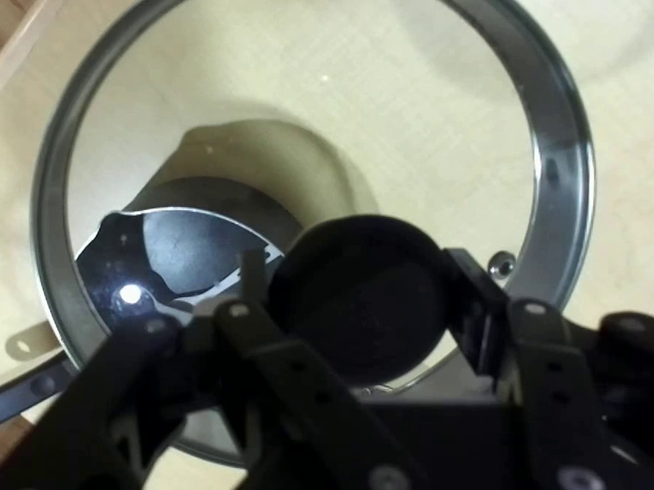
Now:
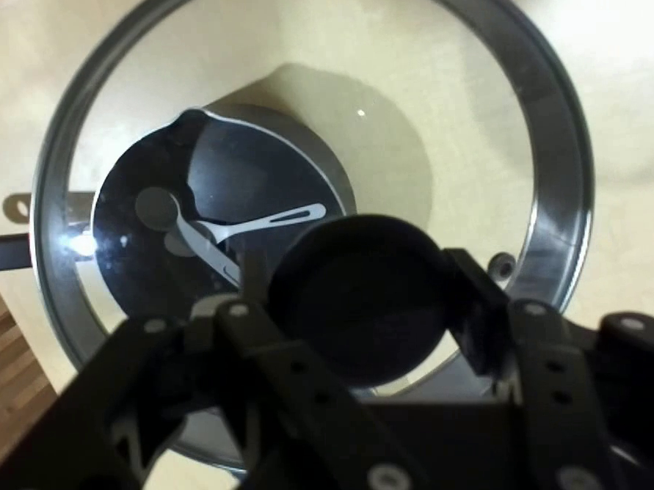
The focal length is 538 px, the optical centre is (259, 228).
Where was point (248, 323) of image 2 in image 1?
on the gripper
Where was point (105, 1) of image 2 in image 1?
[13, 143]
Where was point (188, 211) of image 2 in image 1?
[164, 295]
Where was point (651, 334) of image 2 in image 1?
on the gripper
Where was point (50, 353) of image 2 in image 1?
hidden
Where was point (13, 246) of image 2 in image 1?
[16, 390]
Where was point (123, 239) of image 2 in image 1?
hidden
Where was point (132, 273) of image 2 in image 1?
hidden
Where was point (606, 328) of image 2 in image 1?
on the gripper
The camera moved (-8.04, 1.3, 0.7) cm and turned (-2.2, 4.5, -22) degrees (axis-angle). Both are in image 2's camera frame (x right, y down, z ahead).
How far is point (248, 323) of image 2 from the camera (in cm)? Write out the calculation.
Same point in image 1: it moves with the camera, so can't triangulate
Depth ≈ 11.8 cm
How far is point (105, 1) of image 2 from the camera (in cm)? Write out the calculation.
Same point in image 1: (13, 143)
Lens distortion: small
With the camera's turn undone = (13, 143) rotated by (2.2, -4.5, 22) degrees = (15, 20)
Parallax in x = 15 - 105 = -90 px
Pixels from centre = 15 - 259 = -244 px
Depth = (focal length * move right - pixels from centre * move ahead) / parallax = (538 * (-8.04) - (-244) * 0.7) / (-90) = (-4325.52 - (-170.8)) / (-90) = -4154.72 / (-90) = 46.2 cm
